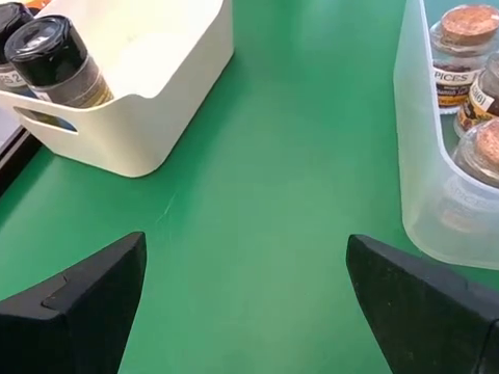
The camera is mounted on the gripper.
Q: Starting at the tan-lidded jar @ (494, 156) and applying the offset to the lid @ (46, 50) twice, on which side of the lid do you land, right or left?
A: Left.
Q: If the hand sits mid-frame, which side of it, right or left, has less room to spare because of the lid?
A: Left.
